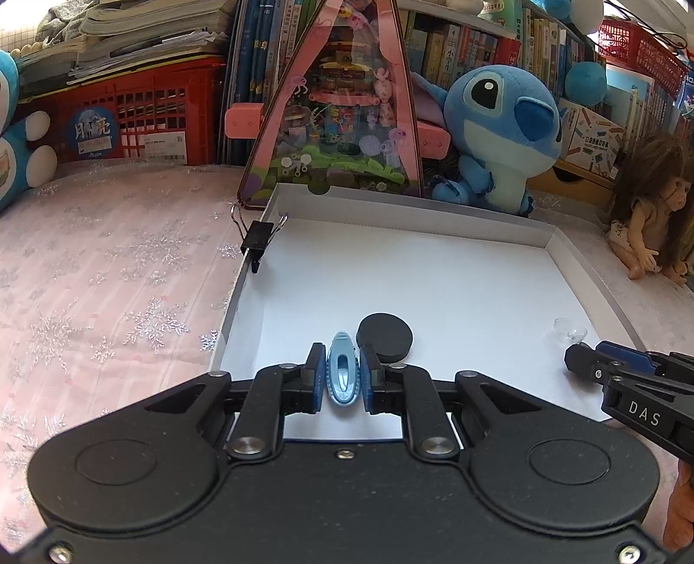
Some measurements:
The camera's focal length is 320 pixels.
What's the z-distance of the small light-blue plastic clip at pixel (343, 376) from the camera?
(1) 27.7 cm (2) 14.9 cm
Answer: (2)
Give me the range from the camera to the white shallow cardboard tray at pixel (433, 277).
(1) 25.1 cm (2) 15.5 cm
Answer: (1)
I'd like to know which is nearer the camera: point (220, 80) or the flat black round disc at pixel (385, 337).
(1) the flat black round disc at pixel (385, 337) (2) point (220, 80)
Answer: (1)
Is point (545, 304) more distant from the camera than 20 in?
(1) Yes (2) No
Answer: (2)
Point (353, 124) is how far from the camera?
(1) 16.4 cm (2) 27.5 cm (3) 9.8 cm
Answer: (2)
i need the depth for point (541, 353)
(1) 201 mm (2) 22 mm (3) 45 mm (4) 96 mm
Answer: (1)
